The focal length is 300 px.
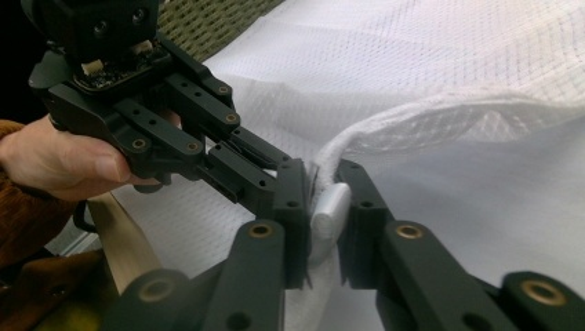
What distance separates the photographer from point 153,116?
0.145 meters

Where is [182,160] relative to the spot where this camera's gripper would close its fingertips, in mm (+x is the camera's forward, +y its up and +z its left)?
(29, 9, 60)

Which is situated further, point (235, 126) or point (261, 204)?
point (235, 126)

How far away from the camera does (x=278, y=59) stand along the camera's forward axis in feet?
1.099

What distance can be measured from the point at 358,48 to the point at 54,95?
24.6cm

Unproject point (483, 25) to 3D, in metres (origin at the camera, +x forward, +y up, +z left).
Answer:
(0.245, 0.115, -0.158)

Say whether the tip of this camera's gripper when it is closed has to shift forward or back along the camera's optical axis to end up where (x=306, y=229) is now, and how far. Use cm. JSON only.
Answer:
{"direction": "back", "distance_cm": 3.4}

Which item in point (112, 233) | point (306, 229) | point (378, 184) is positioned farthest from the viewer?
point (112, 233)

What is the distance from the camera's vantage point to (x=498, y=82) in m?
0.197

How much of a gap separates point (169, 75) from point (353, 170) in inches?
4.81

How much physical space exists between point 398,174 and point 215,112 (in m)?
0.118

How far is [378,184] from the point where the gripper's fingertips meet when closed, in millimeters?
94

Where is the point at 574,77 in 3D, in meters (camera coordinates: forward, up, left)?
(0.174, 0.051, -0.165)

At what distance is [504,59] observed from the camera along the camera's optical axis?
0.678ft

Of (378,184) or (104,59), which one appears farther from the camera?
(378,184)

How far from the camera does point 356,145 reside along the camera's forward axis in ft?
0.426

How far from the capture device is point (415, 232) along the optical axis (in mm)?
66

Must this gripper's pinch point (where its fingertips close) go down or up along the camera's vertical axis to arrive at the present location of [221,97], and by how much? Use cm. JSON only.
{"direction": "up", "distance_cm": 4.4}

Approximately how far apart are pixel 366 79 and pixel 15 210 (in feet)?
0.910

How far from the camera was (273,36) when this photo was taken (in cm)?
37.7

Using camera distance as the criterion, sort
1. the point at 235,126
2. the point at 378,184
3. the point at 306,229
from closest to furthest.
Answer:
the point at 306,229 < the point at 235,126 < the point at 378,184

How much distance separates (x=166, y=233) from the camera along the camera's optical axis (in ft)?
0.769

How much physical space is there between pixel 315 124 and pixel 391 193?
7.6cm

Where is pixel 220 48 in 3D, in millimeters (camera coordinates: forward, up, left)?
(403, 157, 97)

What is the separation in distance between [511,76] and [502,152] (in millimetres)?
59

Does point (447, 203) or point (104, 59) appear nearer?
point (104, 59)

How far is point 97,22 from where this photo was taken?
4.99 inches
